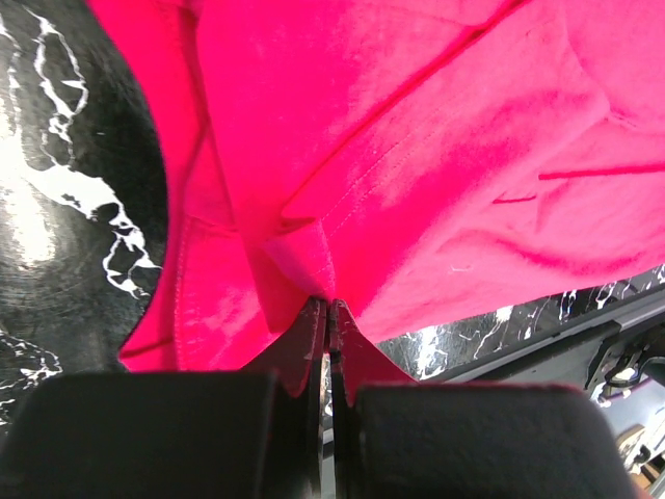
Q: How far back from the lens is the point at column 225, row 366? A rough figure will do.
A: About 19 cm.
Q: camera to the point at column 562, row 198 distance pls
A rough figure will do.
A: About 26 cm.
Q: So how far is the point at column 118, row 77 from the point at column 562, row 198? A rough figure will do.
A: About 25 cm.
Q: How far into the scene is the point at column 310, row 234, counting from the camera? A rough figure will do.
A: About 15 cm.
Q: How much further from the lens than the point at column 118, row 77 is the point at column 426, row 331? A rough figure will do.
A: About 15 cm.
